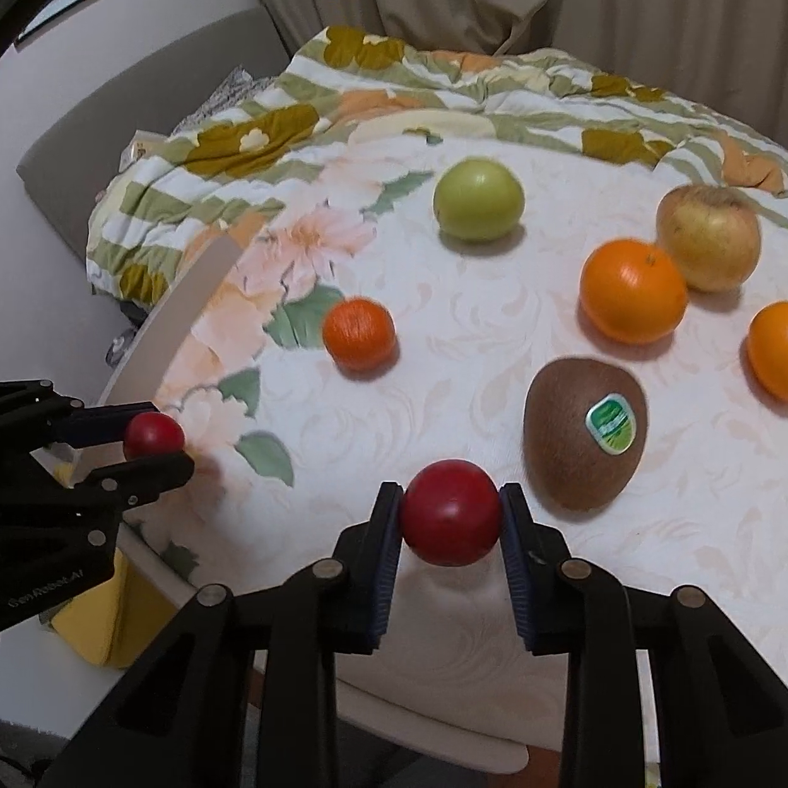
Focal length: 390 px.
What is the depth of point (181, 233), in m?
0.60
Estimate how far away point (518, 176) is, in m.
0.27
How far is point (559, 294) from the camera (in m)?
0.21
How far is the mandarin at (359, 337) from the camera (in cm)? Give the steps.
Actual size ≈ 3.5 cm
Endpoints: (328, 353), (392, 321)
Size in pixels = √((392 − 328)² + (353 − 321)²) = 72 px
Depth = focal length × actual size / size in pixels = 390 × 3.5 / 72 = 19.0 cm
